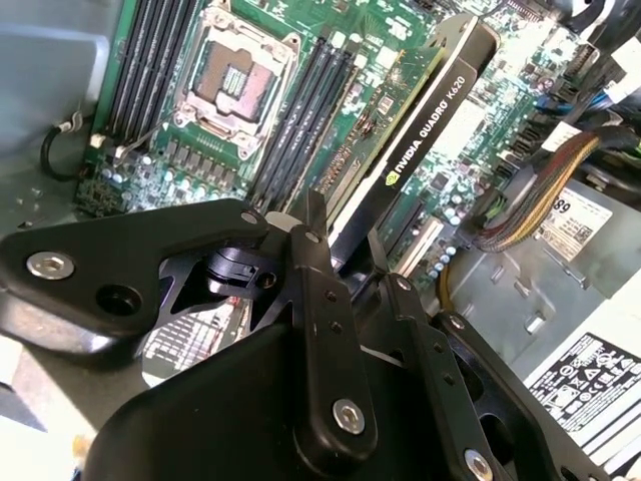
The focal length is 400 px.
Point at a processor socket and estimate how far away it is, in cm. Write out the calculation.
Location: (241, 69)
Endpoints: (212, 133), (255, 27)
Span in pixels = √((255 − 212)² + (133 − 27)²) = 114 px
Real span ≈ 8.4 cm
Distance from the camera = focal length × real span ÷ span in pixels = 400 × 8.4 ÷ 114 = 29.5 cm
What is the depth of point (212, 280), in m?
0.106
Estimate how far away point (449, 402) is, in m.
0.076
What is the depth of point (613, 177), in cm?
26.8
